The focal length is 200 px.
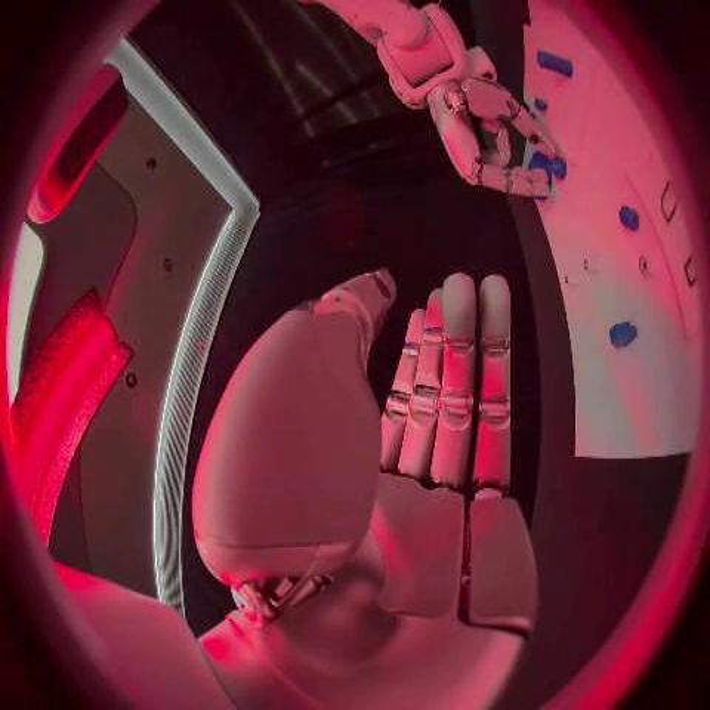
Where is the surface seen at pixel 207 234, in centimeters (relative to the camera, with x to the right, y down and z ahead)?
(-92.0, -58.8, 93.4)

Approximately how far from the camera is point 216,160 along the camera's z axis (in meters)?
0.797

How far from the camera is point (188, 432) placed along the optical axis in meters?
0.857

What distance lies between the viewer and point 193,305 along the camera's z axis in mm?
907

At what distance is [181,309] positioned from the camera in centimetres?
87.3

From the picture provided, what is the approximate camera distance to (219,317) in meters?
1.023

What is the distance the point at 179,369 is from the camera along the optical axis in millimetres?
848

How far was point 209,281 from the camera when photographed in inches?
38.29

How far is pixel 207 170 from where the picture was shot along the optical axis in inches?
30.81

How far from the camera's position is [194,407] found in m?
0.897
